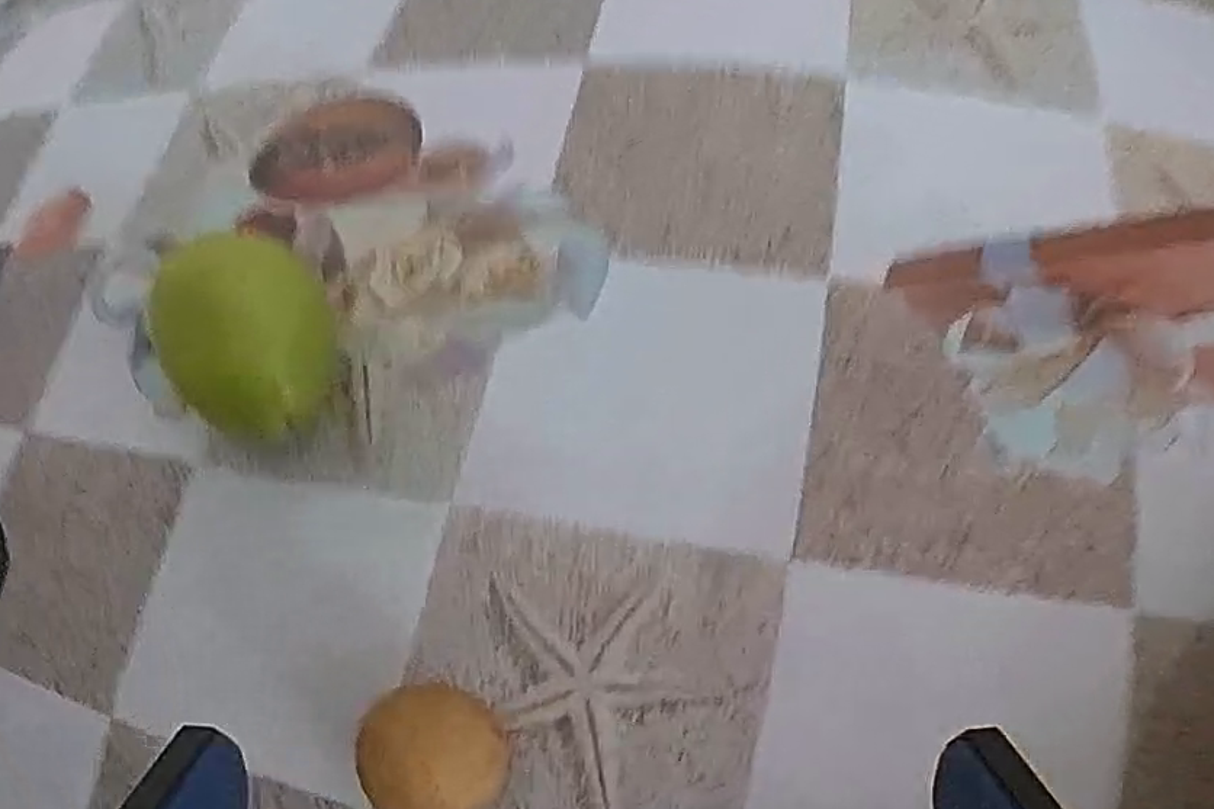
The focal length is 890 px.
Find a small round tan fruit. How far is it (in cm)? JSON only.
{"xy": [433, 754], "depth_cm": 13.5}
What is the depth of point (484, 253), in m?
0.197
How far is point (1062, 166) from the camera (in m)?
0.175
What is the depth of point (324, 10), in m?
0.247
